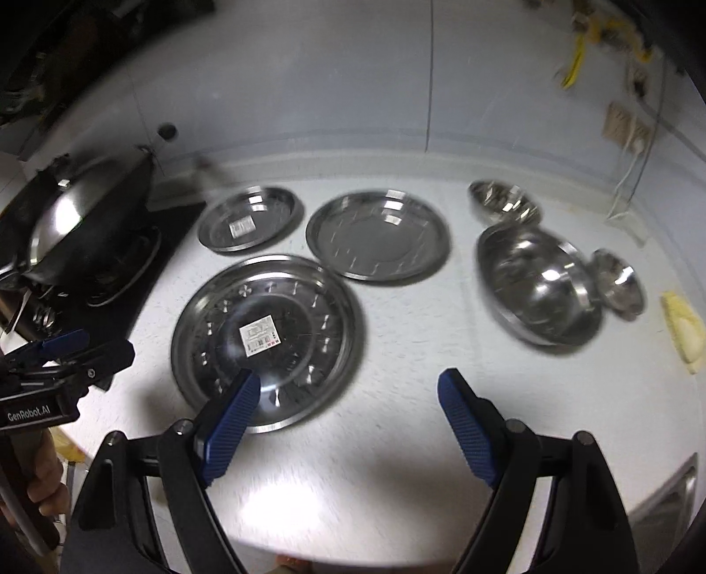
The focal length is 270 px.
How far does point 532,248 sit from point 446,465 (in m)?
0.29

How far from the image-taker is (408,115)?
37.9 cm

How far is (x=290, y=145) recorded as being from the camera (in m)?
0.44

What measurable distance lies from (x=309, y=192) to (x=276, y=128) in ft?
0.48

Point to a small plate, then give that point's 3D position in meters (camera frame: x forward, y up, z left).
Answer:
(249, 218), at (0.405, 0.130, 0.162)

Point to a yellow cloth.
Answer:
(683, 326)

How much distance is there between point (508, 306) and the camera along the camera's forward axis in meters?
0.28

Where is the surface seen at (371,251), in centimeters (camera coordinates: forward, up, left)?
(33.8, 5.9, -2.9)

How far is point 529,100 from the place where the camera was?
0.977 ft

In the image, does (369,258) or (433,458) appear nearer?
(433,458)

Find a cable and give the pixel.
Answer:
(626, 176)

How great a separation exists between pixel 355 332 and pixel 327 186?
0.29 meters

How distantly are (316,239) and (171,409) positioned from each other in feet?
0.89

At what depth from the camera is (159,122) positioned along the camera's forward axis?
1.205ft

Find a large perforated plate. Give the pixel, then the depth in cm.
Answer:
[267,337], 26.4 cm

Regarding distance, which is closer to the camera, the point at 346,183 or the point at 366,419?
the point at 366,419

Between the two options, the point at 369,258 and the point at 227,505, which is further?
the point at 369,258

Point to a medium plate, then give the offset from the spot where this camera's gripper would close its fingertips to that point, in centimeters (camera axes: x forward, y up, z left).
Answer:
(377, 233), offset (22.9, 12.4, -3.8)

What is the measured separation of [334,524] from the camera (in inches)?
6.44

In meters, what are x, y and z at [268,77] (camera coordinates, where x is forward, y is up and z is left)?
(0.327, 0.372, 0.136)

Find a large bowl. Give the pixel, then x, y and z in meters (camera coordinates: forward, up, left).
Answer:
[535, 282], at (0.293, 0.021, -0.244)

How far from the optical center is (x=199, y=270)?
1.131 ft

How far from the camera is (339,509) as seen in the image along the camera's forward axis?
0.17 m
